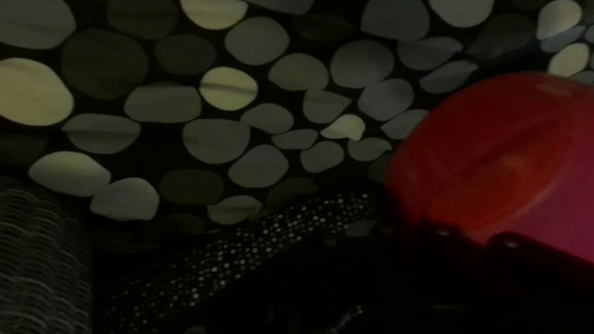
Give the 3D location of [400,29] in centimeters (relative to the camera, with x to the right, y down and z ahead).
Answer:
(6.9, -9.2, 26.7)

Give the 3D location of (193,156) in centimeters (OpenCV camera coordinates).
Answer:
(-8.5, -0.9, 33.9)

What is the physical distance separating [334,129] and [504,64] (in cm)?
14.0

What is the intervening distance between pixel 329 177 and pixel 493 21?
19.0 cm

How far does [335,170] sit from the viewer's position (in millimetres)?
385

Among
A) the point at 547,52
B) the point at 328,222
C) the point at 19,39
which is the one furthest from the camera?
the point at 328,222

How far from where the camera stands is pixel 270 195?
15.47 inches

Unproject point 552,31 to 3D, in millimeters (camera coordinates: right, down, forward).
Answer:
(184, -98, 285)

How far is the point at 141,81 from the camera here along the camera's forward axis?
0.935 feet

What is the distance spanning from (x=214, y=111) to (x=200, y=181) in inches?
3.14

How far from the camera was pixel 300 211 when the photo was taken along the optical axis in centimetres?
39.8

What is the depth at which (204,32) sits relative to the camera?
0.262 meters

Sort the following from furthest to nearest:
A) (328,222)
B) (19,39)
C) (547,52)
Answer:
(328,222) > (547,52) > (19,39)

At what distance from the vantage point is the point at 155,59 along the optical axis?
273 mm

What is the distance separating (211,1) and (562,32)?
0.249m

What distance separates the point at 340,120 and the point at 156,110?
143mm

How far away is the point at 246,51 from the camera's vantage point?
0.275 metres

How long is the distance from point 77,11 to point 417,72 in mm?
227

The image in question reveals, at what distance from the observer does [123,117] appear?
12.03 inches

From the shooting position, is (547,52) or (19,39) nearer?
(19,39)

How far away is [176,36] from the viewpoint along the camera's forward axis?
26.1cm

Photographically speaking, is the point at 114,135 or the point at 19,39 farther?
the point at 114,135

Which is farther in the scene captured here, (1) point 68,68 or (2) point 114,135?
(2) point 114,135
